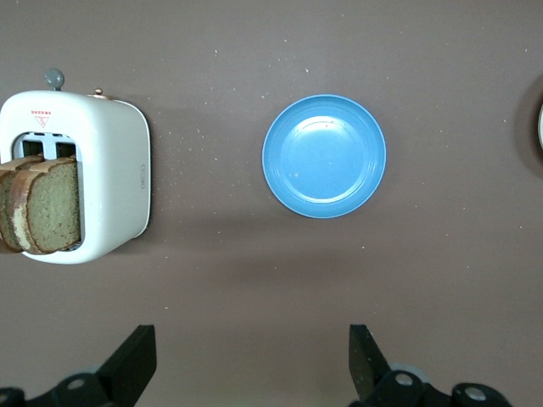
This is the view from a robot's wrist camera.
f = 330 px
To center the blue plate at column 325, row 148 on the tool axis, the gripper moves 9.4 cm to the right and 12.5 cm up.
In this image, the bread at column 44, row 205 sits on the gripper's left.
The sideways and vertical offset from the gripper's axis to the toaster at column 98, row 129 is 20.9 cm to the left and 13.7 cm up.
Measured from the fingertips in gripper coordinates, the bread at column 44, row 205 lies 24.8 cm to the left, 4.6 cm up and 20.6 cm forward.
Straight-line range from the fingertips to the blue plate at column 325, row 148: 42.1 cm.
